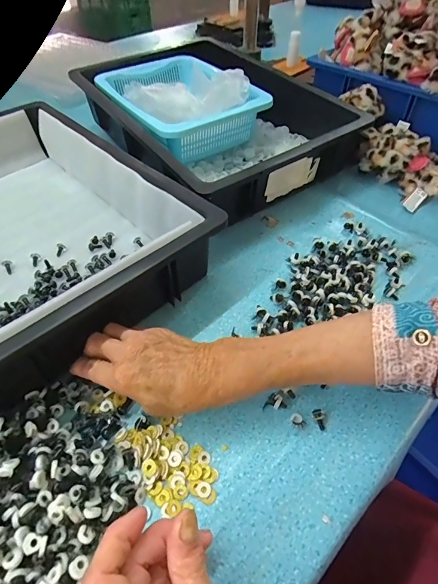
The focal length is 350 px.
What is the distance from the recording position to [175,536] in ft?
0.678

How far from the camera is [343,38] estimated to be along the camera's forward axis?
63.0 cm

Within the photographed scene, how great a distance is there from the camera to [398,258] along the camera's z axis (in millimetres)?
451

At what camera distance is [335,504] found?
277 mm

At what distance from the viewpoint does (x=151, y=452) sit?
296 millimetres

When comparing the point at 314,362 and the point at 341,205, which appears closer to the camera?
the point at 314,362

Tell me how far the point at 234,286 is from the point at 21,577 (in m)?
0.320

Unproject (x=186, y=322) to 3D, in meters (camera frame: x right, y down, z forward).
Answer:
(-0.036, 0.034, 0.393)

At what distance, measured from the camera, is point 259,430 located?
317 mm

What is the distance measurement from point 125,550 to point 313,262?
345mm

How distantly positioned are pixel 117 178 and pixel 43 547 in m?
0.396

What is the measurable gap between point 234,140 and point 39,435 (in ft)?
1.655

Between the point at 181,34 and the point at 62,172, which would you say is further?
the point at 181,34

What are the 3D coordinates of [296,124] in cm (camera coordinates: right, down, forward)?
(13.4, -29.0, 60.9)

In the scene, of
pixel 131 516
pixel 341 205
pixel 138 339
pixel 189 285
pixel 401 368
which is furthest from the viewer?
pixel 341 205

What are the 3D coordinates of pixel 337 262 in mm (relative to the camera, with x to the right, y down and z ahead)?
(151, -38, 447)

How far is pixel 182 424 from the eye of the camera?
0.322 meters

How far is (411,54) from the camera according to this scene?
0.538 m

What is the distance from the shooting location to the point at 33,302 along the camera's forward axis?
39.4cm

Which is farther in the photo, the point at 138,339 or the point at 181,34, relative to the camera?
the point at 181,34

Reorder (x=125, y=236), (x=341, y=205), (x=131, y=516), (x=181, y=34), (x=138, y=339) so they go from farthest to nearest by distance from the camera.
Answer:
1. (x=181, y=34)
2. (x=341, y=205)
3. (x=125, y=236)
4. (x=138, y=339)
5. (x=131, y=516)

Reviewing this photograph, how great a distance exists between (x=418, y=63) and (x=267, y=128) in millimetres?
243

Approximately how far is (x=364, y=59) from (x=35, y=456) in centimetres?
72.7
